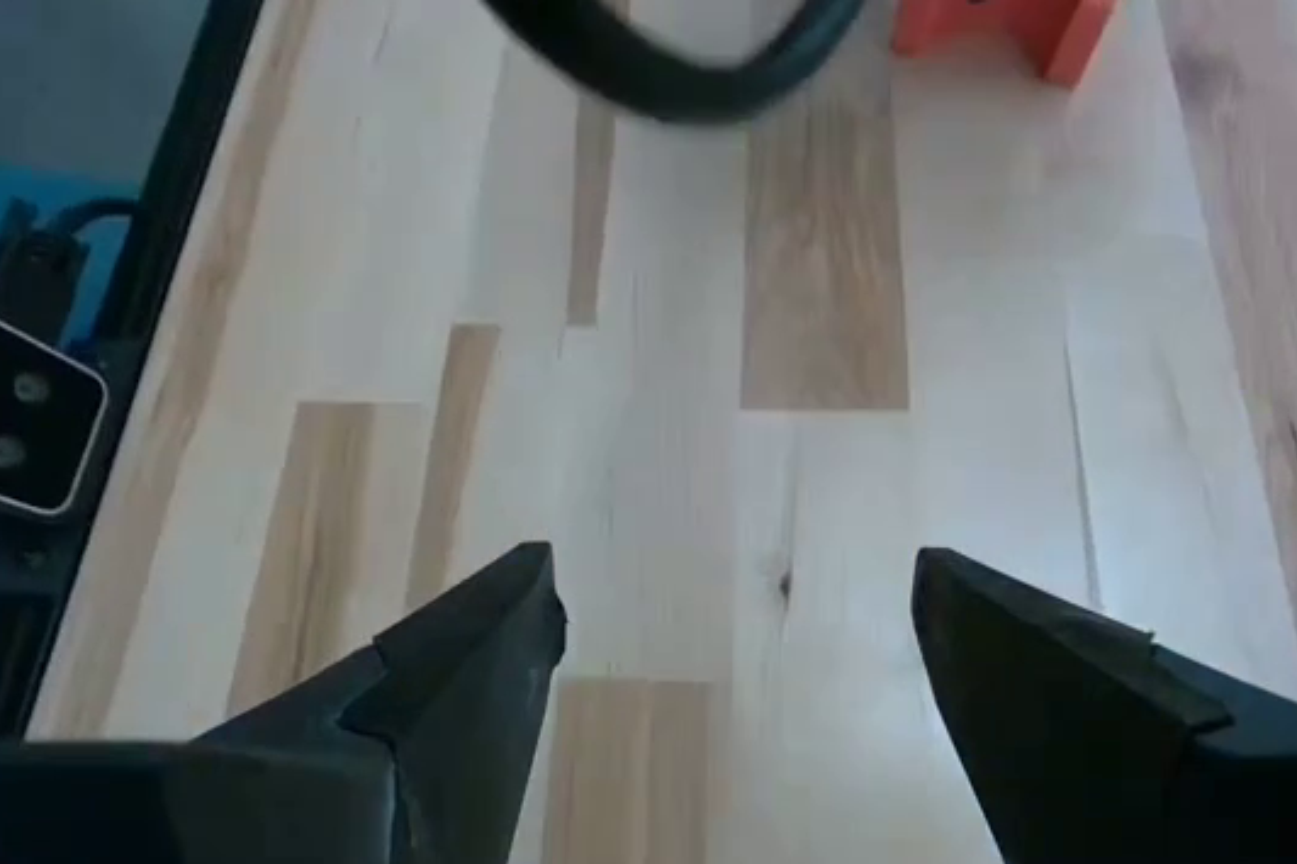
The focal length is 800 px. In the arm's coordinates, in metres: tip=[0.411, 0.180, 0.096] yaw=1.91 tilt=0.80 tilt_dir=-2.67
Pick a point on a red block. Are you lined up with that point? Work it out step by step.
Red block: pixel (1062, 35)
Where the gripper would land if lowered straight down: (761, 677)
Error right in the picture: about 0.100 m
Error up in the picture: about 0.185 m
Picture right, in the arm's axes = (cos(yaw), sin(yaw)) = (cos(1.91), sin(1.91)) = (-0.333, 0.943)
Picture up, in the arm's axes = (-sin(yaw), cos(yaw)) = (-0.943, -0.333)
Move = error right * picture right + error up * picture up = 0.100 * (-0.333, 0.943) + 0.185 * (-0.943, -0.333) = (-0.208, 0.033) m
New position = tip + move = (0.411, 0.180) + (-0.208, 0.033) = (0.203, 0.213) m
Length of the move = sqrt((-0.208)^2 + 0.033^2) = 0.211 m
Lined up (within 0.02 m)? 0.211 >= 0.02, so no
